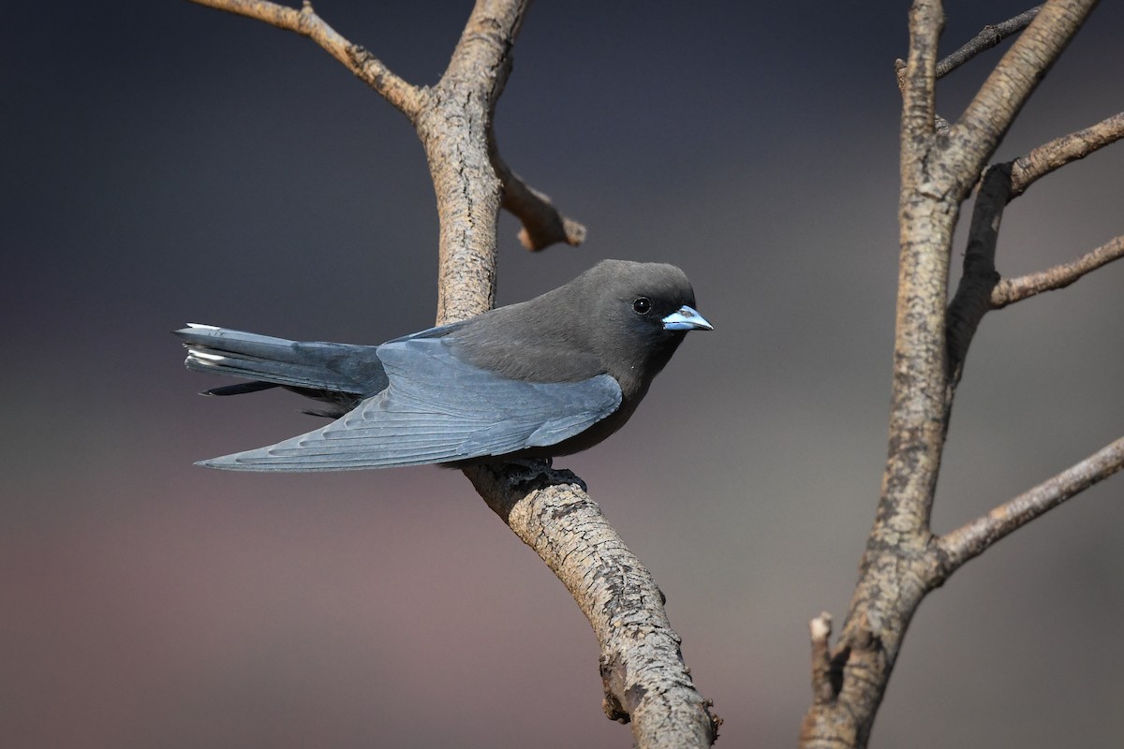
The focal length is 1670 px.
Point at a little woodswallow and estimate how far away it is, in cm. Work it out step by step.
Location: (467, 377)
Edge pixels: (202, 462), (710, 328)
Apparent size = √((710 - 202)² + (462 - 328)²) = 525 px
True size ≈ 11.8 cm
Depth = focal length · true size / apparent size = 1670 · 11.8 / 525 = 37.5 cm
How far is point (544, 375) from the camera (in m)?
0.38
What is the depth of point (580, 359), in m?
0.38
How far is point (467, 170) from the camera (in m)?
0.42
